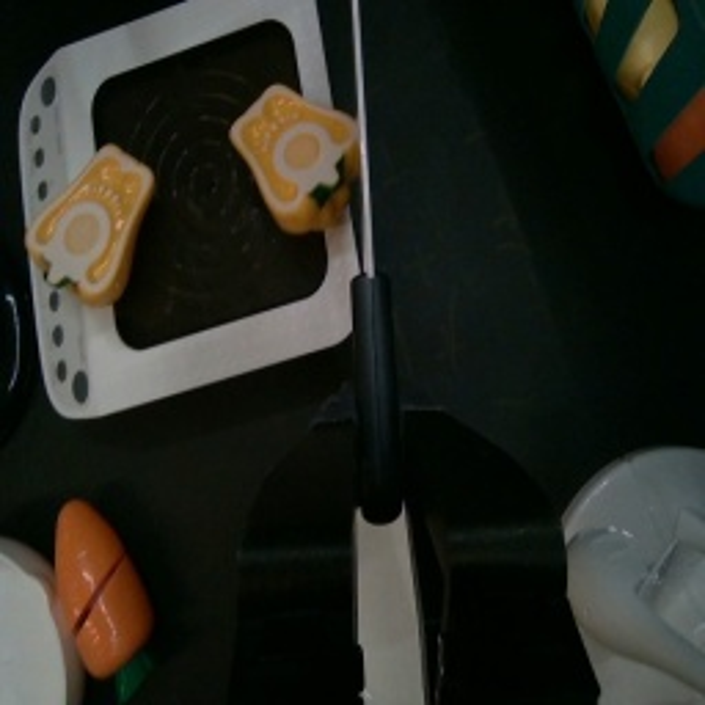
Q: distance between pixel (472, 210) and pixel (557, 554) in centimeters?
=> 18.4 cm.
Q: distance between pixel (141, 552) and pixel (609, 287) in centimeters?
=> 27.0 cm.
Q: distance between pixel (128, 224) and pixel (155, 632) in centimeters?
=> 16.1 cm.
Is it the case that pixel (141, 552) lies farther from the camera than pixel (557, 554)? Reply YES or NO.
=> YES.
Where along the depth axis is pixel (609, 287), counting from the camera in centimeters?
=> 22.3 cm.
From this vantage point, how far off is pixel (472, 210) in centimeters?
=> 23.4 cm.
